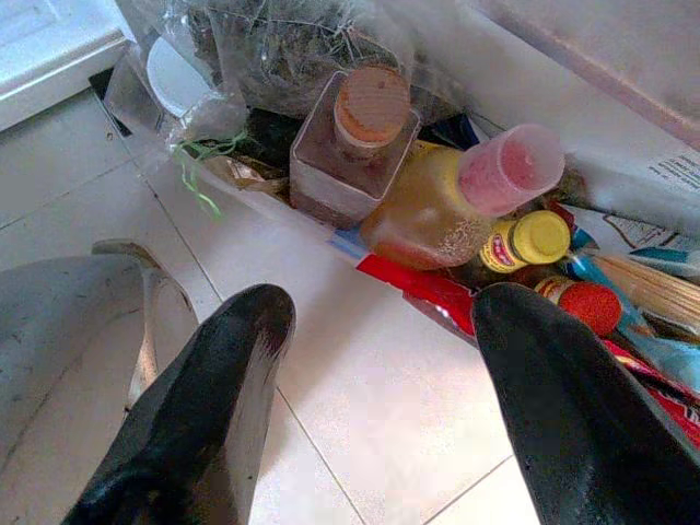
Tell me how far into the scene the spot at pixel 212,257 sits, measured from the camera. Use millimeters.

563 mm.

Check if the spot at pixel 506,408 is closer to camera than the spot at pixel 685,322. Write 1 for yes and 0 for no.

1

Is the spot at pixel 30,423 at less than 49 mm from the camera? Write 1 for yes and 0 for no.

0

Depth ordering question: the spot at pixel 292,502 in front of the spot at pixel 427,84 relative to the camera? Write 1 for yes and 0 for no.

0

